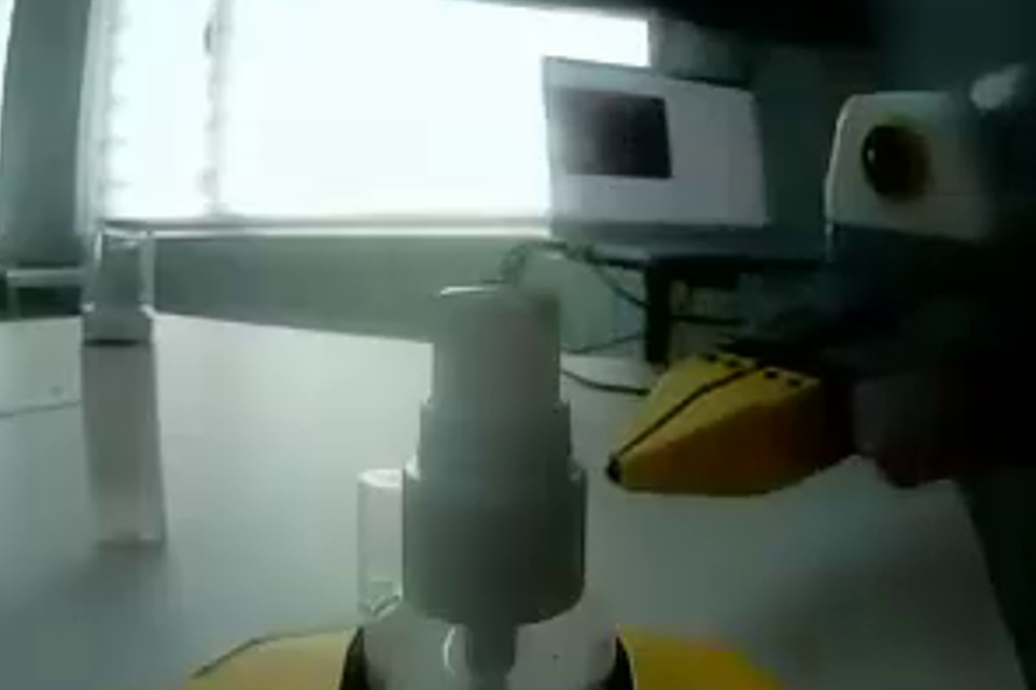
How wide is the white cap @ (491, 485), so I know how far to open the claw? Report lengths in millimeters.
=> about 18 millimeters
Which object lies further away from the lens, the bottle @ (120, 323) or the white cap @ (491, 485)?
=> the bottle
